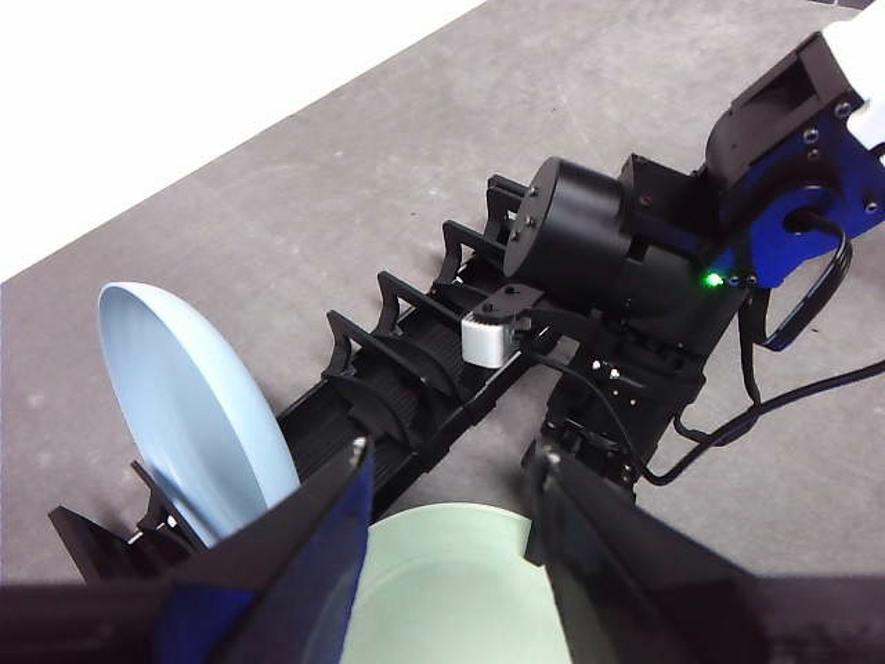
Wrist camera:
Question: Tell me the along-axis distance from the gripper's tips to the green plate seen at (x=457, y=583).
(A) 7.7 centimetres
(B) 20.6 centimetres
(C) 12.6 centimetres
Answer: (B) 20.6 centimetres

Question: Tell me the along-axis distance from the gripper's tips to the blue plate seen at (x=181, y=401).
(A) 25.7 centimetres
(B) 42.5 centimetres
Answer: (A) 25.7 centimetres

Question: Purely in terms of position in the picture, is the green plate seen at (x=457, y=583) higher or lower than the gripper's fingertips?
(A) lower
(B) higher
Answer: (A) lower

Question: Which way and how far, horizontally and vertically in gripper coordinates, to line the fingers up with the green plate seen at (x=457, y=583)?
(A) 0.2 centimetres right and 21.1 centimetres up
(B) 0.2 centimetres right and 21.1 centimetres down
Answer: (B) 0.2 centimetres right and 21.1 centimetres down

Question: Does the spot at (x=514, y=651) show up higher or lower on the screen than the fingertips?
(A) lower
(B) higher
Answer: (A) lower

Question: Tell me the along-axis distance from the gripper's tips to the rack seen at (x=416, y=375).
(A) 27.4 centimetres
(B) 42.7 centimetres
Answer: (A) 27.4 centimetres

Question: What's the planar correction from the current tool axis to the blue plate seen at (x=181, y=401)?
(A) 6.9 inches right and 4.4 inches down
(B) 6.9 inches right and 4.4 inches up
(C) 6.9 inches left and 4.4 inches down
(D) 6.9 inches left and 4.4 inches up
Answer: (C) 6.9 inches left and 4.4 inches down

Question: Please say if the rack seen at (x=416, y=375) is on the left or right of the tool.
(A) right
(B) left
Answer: (B) left

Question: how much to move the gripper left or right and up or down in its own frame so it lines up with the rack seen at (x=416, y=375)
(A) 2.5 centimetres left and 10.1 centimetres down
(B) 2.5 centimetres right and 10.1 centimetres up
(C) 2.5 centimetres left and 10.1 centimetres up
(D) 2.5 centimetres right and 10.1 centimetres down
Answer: (A) 2.5 centimetres left and 10.1 centimetres down

